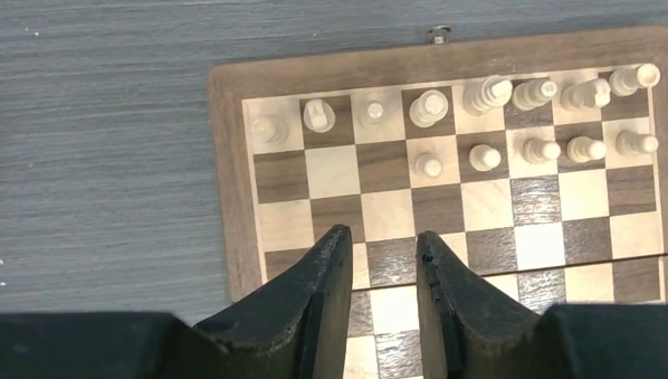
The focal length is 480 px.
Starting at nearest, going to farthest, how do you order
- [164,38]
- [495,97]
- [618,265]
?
1. [495,97]
2. [618,265]
3. [164,38]

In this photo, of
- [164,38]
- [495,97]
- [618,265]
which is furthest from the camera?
[164,38]

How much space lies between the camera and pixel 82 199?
33.1 centimetres

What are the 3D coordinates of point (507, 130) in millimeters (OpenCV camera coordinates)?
(107, -36, 285)

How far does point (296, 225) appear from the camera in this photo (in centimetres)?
29.7

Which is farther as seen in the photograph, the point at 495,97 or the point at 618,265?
the point at 618,265

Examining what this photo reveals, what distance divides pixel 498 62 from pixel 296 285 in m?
0.235

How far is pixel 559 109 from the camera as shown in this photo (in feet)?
0.925

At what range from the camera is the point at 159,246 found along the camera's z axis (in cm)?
33.0

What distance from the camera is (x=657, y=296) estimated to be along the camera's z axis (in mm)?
285

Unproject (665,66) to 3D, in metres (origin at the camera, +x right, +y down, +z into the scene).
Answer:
(0.206, -0.076, 0.276)

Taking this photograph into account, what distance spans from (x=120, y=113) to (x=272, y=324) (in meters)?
0.288

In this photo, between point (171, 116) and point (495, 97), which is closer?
point (495, 97)

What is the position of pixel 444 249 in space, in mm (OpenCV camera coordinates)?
(27, 15, 116)

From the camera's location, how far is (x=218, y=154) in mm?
298

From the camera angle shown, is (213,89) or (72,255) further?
(72,255)

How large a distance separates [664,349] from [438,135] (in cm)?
26.5

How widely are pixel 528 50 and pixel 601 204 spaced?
0.105 m

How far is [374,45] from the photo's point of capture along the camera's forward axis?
31.2cm

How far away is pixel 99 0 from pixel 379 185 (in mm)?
213

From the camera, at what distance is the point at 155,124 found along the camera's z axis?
1.064ft

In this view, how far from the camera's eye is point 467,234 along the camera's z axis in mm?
290

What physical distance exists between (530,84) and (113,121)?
25.9cm
